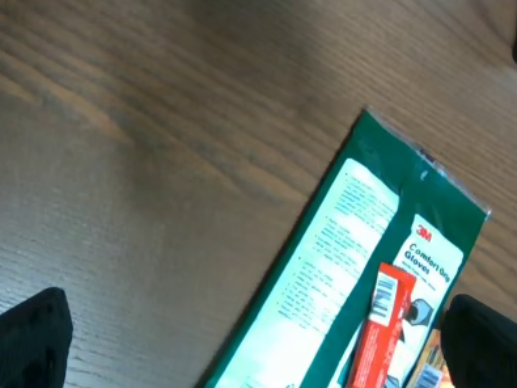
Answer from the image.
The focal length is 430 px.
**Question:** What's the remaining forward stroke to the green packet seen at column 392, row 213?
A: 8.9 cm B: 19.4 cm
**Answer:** B

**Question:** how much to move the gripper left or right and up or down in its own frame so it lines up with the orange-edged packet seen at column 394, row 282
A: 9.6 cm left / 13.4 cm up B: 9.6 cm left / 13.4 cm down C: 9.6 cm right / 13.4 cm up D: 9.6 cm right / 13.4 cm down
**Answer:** D

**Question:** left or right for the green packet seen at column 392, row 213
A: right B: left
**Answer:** A

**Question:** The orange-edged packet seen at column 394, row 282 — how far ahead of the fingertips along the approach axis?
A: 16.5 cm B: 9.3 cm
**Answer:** A

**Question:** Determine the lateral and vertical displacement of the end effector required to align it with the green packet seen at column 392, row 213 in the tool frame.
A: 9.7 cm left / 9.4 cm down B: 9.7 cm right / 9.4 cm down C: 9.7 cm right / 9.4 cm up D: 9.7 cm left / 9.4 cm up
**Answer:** B

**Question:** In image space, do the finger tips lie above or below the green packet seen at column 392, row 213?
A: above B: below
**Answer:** B

